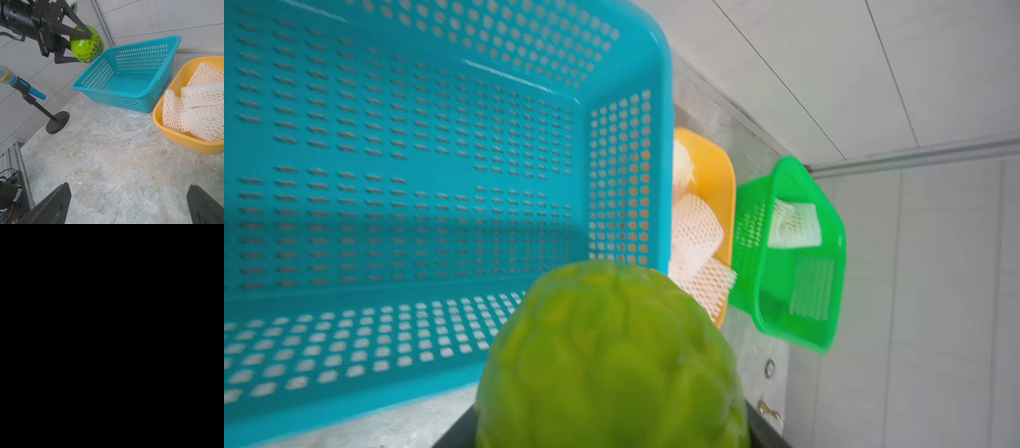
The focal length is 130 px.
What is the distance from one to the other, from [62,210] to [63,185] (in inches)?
0.56

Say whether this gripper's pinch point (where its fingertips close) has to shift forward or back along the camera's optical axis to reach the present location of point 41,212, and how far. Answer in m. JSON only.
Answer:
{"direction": "back", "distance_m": 0.022}

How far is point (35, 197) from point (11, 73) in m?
0.383

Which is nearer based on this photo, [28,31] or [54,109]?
[28,31]

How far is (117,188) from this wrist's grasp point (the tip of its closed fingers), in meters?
0.230

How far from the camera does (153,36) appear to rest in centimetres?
58.3

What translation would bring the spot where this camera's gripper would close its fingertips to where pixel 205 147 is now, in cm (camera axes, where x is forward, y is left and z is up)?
(11.5, -15.9, -0.5)

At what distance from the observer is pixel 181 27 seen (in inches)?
18.50

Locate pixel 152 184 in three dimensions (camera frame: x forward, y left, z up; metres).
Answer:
(0.259, -0.089, -0.148)

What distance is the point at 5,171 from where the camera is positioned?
56.6 centimetres

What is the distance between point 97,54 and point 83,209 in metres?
0.356

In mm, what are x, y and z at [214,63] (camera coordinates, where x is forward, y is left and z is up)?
(311, -276, 121)

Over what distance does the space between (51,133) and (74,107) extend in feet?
0.487

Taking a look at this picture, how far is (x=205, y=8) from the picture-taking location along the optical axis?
0.384 m

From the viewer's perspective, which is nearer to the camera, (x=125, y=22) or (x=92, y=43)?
(x=92, y=43)

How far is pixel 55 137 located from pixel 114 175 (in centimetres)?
34.2

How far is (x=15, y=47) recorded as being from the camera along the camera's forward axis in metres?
0.600

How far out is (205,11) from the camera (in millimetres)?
388

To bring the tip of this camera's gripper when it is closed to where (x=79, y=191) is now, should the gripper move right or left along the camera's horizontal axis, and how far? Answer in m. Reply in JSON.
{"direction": "left", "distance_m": 0.097}

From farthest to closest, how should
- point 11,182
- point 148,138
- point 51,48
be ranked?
1. point 11,182
2. point 148,138
3. point 51,48

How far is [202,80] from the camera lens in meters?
0.327

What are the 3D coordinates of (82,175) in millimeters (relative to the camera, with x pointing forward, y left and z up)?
(365, 80, -170)

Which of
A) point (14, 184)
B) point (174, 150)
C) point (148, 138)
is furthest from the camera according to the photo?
point (14, 184)

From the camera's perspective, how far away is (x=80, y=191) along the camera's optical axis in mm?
336

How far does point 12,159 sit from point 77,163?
386mm

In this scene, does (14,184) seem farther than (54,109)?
No

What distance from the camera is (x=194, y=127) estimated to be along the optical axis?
23.8 centimetres
